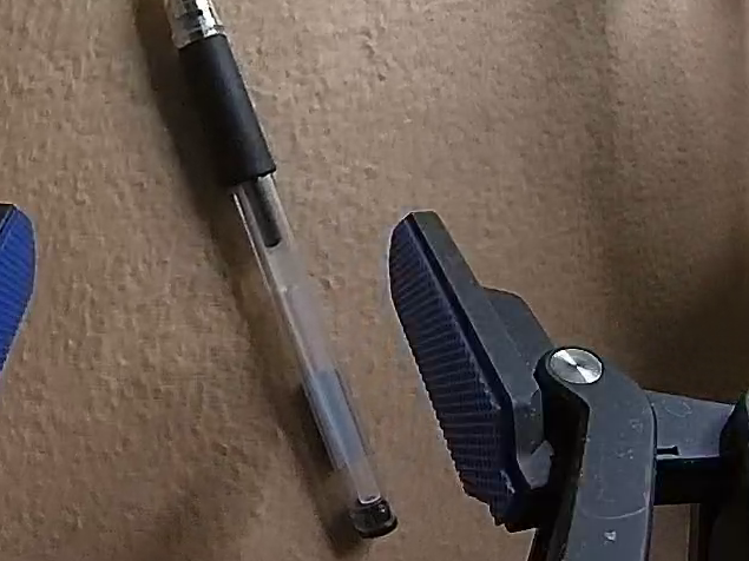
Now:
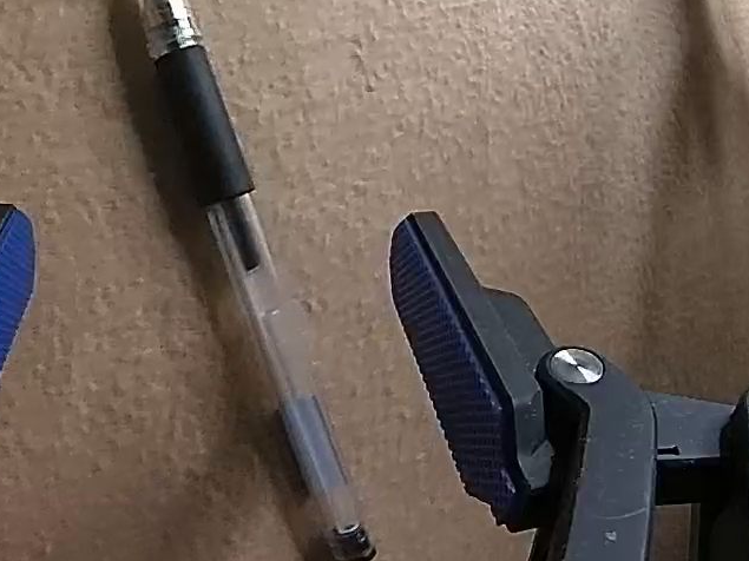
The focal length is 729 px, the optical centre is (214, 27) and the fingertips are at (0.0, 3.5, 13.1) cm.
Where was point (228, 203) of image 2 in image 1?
[251, 183]
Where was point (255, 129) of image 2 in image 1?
[273, 114]
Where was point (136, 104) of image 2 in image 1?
[161, 90]
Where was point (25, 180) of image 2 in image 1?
[56, 164]
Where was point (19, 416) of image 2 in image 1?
[51, 391]
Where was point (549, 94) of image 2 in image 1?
[549, 85]
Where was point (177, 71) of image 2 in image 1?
[200, 59]
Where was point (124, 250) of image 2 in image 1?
[152, 230]
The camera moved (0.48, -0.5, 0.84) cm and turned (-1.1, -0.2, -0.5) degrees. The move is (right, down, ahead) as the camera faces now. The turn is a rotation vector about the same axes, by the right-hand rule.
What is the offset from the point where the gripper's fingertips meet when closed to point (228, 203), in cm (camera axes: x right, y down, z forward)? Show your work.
Match in image 1: (251, 183)
Lens distortion: small
Without the rotation = (251, 183) rotated by (1.1, 0.2, 0.5) degrees = (252, 169)
Shift in y = 169 - 203 = -34 px
Pixels from centre = 169 - 27 = 142 px
Depth = (focal length * move down - pixels from centre * move ahead) / shift = (729 * (-0.5) - 142 * 0.84) / (-34) = (-364.5 - 119.28) / (-34) = -483.78 / (-34) = 14.2 cm
Right of the camera = (x - centre x) * depth / focal length = (228 - 214) * 14.2 / 729 = 0.3 cm
Down from the camera = (y - centre y) * depth / focal length = (203 - 27) * 14.2 / 729 = 3.4 cm
From the fingertips = (right, down, depth) - fingertips = (0.3, 3.4, 14.2) - (0.0, 3.5, 13.1) = (0.3, -0.1, 1.1) cm
Between the fingers? maybe
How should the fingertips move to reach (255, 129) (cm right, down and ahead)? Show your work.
Match in image 1: (273, 114)
Lens distortion: small
Without the rotation = (273, 114) rotated by (1.1, 0.2, 0.5) degrees = (275, 100)
Shift in y = 100 - 129 = -29 px
Pixels from centre = 100 - 27 = 73 px
Depth = (focal length * move down - pixels from centre * move ahead) / shift = (729 * (-0.5) - 73 * 0.84) / (-29) = (-364.5 - 61.32) / (-29) = -425.82 / (-29) = 14.7 cm
Right of the camera = (x - centre x) * depth / focal length = (255 - 214) * 14.7 / 729 = 0.8 cm
Down from the camera = (y - centre y) * depth / focal length = (129 - 27) * 14.7 / 729 = 2.1 cm
From the fingertips = (right, down, depth) - fingertips = (0.8, 2.1, 14.7) - (0.0, 3.5, 13.1) = (0.8, -1.4, 1.6) cm
Between the fingers? no
